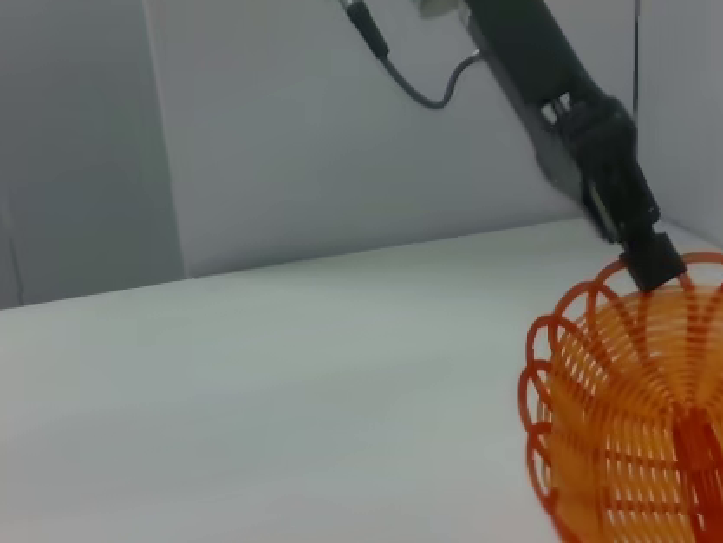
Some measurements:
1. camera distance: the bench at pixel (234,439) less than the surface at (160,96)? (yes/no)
Yes
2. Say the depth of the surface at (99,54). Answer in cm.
The surface at (99,54) sits about 110.6 cm away.
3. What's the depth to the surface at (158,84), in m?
Approximately 0.795 m.
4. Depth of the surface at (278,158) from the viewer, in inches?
I'd estimate 32.8 in.
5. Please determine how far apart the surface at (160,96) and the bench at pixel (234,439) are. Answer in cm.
They're about 32.5 cm apart.
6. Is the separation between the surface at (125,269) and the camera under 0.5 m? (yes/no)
No
